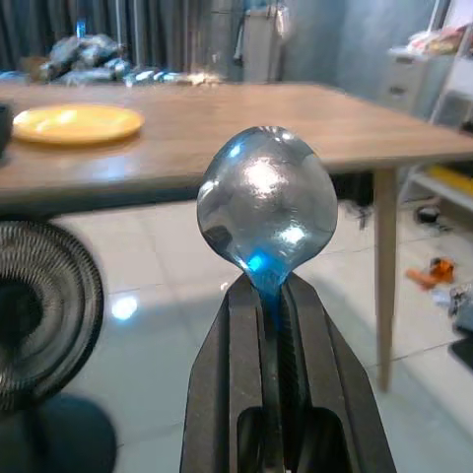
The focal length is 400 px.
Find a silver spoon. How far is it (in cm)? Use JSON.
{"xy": [268, 197], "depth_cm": 11.2}
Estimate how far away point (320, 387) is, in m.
0.07
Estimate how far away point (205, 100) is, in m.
0.91
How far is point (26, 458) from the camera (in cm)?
81.5
